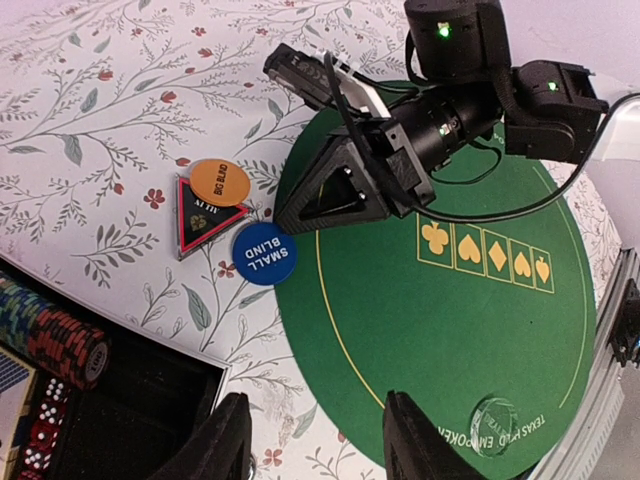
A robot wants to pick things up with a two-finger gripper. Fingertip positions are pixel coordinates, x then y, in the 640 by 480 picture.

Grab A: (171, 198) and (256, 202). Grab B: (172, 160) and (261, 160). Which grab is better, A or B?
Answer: A

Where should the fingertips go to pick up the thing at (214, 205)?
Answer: [[164, 202], [263, 204]]

